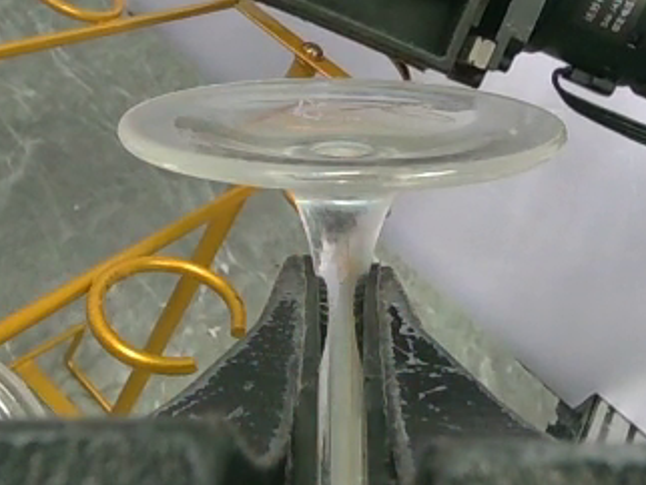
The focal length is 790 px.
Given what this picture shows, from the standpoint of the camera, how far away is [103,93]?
0.77 m

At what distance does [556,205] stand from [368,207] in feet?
2.24

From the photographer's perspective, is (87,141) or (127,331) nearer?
(127,331)

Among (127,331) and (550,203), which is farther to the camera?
(550,203)

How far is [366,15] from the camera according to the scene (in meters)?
0.23

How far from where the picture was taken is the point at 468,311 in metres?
0.83

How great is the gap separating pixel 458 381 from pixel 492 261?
0.75 m

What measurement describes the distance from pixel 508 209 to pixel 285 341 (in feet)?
2.35

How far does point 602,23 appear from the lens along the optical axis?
24.4 cm

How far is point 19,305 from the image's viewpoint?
0.56 meters

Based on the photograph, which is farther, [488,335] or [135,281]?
[488,335]

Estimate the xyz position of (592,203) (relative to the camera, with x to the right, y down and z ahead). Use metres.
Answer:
(0.265, -0.039, 0.758)

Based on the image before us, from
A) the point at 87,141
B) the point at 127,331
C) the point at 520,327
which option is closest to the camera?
the point at 127,331

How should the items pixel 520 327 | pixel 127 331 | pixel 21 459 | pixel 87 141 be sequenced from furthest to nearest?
1. pixel 520 327
2. pixel 87 141
3. pixel 127 331
4. pixel 21 459

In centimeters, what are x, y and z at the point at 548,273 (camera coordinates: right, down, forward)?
(23.4, 3.2, 81.0)

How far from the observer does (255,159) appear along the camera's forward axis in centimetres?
13.4

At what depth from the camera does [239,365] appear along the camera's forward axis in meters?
0.11

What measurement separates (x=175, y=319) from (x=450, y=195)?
0.49 metres

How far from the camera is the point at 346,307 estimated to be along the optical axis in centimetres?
13.4

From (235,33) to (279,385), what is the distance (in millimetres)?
831

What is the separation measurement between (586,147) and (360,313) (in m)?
0.66

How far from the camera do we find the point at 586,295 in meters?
0.80

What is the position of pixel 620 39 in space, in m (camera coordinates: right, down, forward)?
(0.097, -0.066, 0.247)
